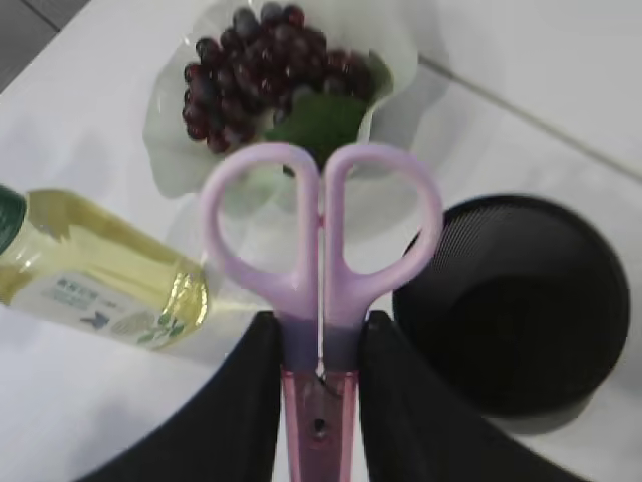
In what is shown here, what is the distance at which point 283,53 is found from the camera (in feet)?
1.12

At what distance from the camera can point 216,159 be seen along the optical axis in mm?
412

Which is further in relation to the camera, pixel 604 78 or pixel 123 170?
pixel 123 170

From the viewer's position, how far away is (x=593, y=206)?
0.29 meters

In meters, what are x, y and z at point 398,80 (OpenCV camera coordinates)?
(0.051, -0.095, 0.333)

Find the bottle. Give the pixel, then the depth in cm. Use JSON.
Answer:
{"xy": [91, 277], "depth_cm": 27.5}

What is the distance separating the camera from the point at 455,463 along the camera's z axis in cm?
6.3

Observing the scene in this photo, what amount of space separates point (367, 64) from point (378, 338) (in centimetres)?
29.0

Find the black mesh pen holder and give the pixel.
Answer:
(512, 301)

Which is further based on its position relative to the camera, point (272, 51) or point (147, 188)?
point (147, 188)

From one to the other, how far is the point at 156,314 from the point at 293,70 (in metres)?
0.19

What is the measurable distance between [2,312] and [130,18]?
0.35 metres

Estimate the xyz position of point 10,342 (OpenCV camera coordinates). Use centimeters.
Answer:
(-27.9, 10.8, 44.4)

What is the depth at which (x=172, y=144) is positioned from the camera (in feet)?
1.32

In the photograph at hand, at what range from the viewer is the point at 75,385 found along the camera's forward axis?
39.1 centimetres

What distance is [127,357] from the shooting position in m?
0.38

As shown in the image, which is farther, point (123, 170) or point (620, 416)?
point (123, 170)

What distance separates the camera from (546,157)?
0.31 meters

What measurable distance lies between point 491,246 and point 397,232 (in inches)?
4.18
